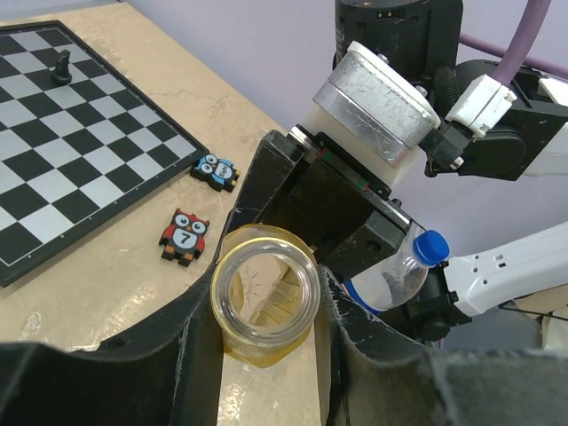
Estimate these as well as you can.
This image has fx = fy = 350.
pixel (251, 218) camera distance: 187 millimeters
pixel (104, 314) vs pixel (366, 169) farther: pixel (104, 314)
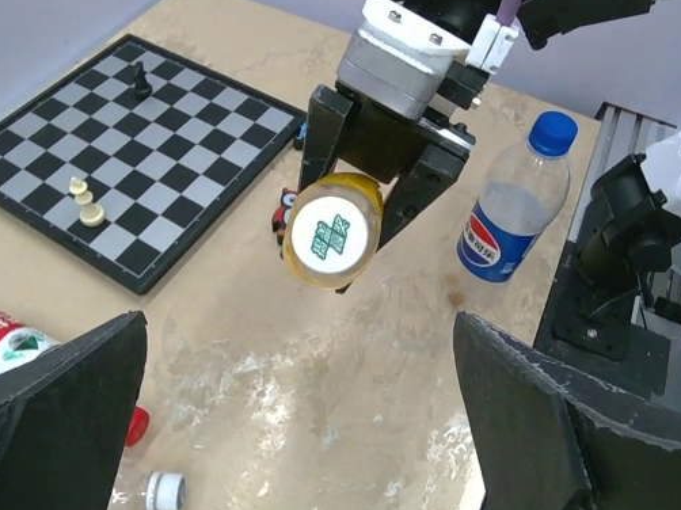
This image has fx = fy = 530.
pixel (147, 194) camera distance: 588 millimeters
pixel (471, 130) vs pixel (573, 134) farther: pixel (471, 130)
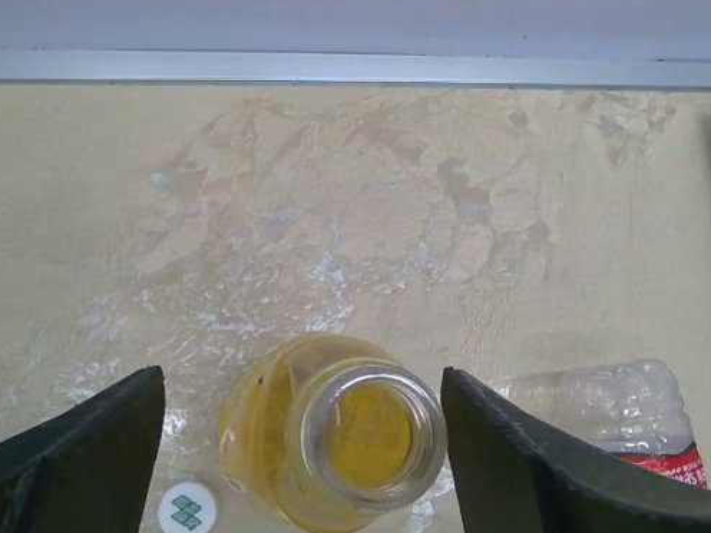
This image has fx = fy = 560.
pixel (642, 424) camera distance: 280 millimeters
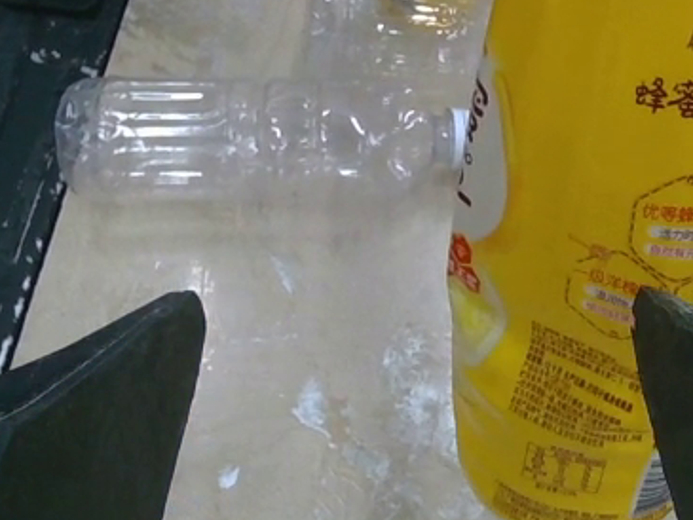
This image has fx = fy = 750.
pixel (46, 382) camera distance: 102 millimeters
